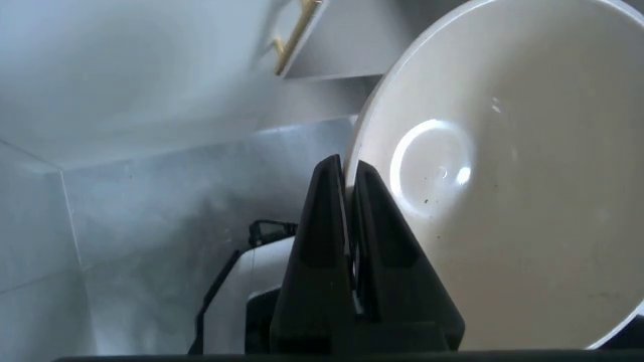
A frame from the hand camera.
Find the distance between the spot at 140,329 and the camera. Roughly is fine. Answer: 782 millimetres
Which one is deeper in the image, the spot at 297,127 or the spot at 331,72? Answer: the spot at 297,127
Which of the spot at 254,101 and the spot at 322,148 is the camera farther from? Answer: the spot at 322,148
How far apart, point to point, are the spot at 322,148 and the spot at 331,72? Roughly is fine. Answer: 446 millimetres
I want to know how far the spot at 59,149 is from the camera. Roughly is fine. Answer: 566 millimetres
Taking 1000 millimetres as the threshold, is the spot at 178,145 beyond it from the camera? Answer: nope
